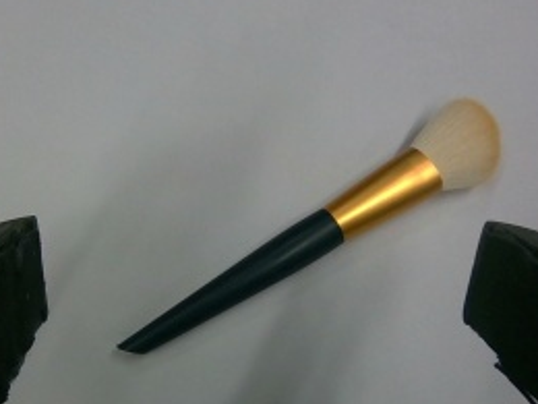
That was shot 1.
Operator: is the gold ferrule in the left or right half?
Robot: right
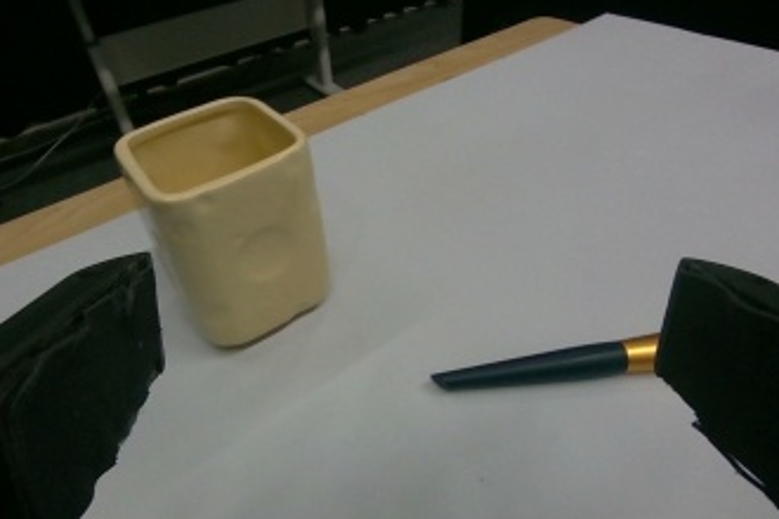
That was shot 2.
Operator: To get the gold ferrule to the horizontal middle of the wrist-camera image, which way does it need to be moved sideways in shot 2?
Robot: left
